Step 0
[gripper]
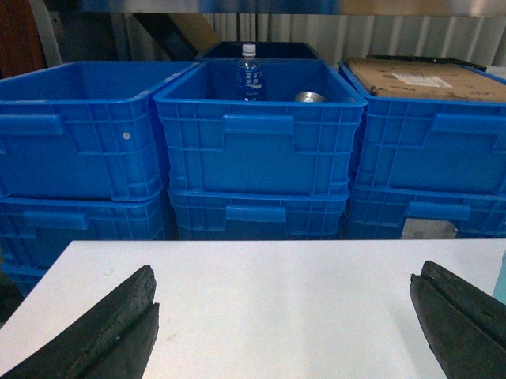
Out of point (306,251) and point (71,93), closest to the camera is point (306,251).
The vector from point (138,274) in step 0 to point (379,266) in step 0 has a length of 43.6 cm.
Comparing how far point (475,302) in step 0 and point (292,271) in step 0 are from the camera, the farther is point (292,271) in step 0.
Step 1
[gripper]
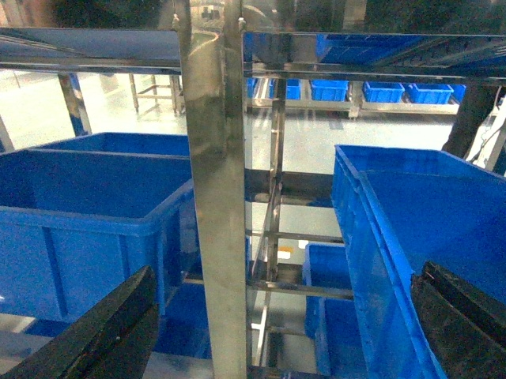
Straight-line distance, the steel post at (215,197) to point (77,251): 25.6 cm.
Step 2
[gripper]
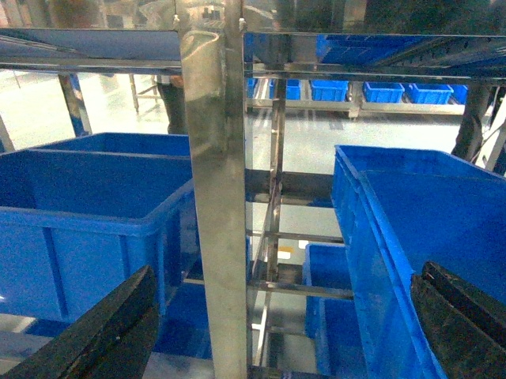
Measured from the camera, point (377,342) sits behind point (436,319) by 28.5 cm.
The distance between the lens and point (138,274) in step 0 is 9.1 cm.
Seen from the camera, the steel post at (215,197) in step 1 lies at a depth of 22.5 cm.
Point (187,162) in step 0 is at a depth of 51.0 cm.
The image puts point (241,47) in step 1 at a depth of 17.5 cm.
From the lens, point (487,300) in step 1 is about 7.8 cm away.
